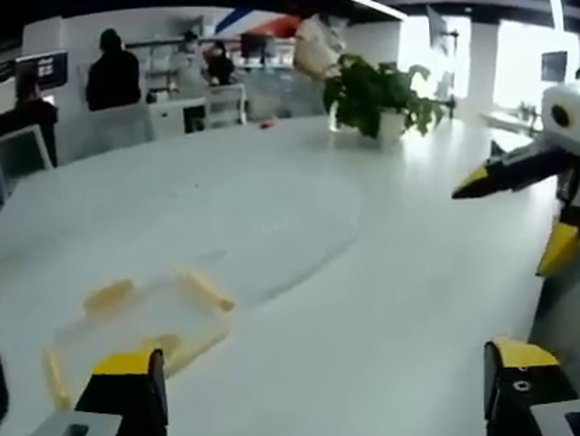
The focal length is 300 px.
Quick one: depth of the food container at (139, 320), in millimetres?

About 258 mm from the camera.

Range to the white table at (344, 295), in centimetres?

Roughly 29.3 cm.

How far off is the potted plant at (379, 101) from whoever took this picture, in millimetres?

Its depth is about 755 mm.

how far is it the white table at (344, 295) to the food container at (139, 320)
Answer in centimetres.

21.3 cm

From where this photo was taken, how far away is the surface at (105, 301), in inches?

9.6 in or so.

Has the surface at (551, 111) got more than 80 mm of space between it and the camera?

yes

